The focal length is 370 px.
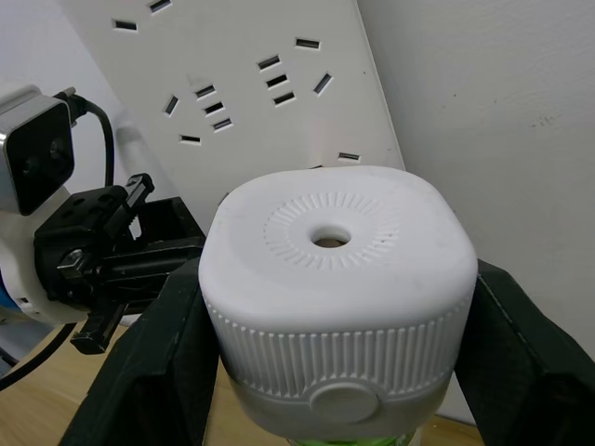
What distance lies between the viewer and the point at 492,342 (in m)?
0.069

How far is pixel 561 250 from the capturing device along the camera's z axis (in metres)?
0.171

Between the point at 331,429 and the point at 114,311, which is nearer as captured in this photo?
the point at 331,429

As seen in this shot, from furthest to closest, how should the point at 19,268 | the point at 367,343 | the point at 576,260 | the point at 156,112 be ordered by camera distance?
the point at 576,260 > the point at 19,268 > the point at 156,112 > the point at 367,343

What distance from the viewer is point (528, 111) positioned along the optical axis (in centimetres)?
13.8

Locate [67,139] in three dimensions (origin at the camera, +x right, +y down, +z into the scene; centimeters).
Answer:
(-10.1, -3.7, 15.5)

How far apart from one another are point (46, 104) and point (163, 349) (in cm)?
13.1

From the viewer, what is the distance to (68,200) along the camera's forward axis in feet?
0.535

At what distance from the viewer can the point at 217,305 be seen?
0.214 feet

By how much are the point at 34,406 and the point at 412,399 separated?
0.511m

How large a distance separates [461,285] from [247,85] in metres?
0.083

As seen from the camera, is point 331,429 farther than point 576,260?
No

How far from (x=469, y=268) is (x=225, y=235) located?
0.049 m

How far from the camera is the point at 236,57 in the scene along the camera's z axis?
106 mm

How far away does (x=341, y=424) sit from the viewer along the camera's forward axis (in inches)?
2.90

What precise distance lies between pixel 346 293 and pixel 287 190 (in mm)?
39

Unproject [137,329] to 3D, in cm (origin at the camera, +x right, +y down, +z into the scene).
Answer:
(-2.9, 1.9, 6.5)

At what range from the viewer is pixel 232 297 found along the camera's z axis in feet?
0.209

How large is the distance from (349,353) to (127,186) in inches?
6.26

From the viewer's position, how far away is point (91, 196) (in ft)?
0.543

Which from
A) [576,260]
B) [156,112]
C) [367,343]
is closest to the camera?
[367,343]

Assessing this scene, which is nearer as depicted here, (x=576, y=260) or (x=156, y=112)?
(x=156, y=112)

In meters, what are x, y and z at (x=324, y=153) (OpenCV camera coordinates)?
(0.008, -0.023, 0.121)
